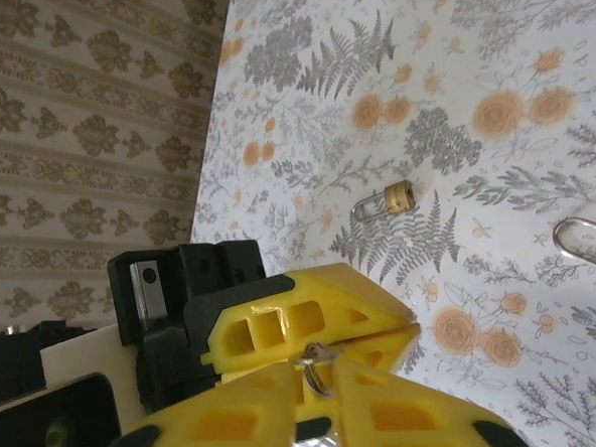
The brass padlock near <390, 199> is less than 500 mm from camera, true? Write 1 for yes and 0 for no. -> 1
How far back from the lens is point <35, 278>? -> 633 mm
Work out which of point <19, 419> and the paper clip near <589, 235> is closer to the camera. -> point <19, 419>
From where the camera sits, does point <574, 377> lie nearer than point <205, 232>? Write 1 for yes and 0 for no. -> 1
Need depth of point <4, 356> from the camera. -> 100 mm
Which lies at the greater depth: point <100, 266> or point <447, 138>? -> point <100, 266>
